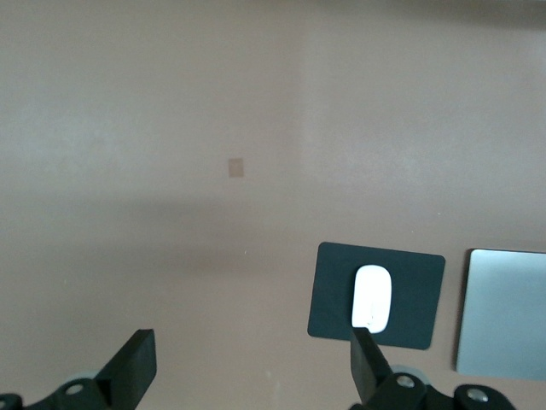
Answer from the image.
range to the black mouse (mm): black mouse not found
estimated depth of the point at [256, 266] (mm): 541
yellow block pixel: yellow block not visible
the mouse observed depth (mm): 532
